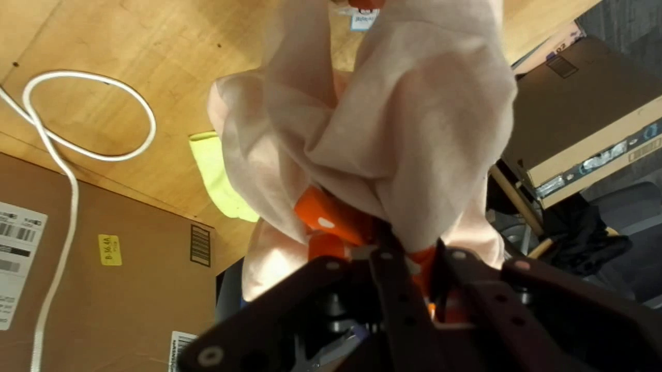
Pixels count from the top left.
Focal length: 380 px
By my estimate, the spot at pixel (36, 137) is 50 centimeters from the camera.
From the spot at pixel (91, 57) to the spot at pixel (54, 129) it is 12 centimeters.
In camera coordinates, the spot at pixel (54, 129) has a depth of 49 centimeters.
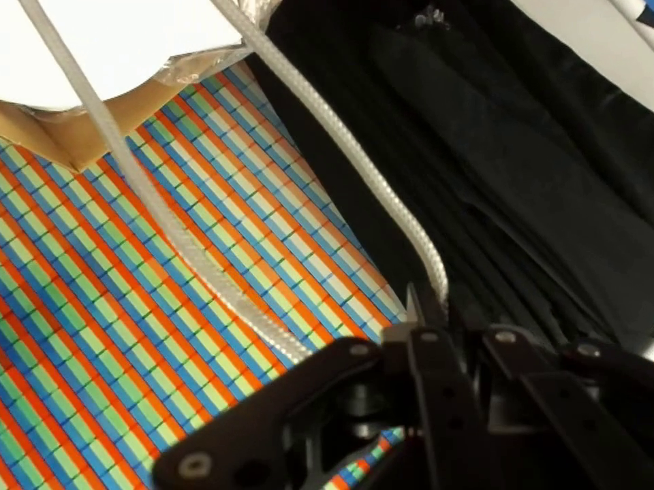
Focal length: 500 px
By my estimate, the spot at pixel (257, 113) is 83 centimeters from the camera.
From the spot at pixel (216, 333) to the spot at pixel (545, 375) it is 67 centimeters.
In camera coordinates, the spot at pixel (545, 375) has a depth of 10 centimeters.
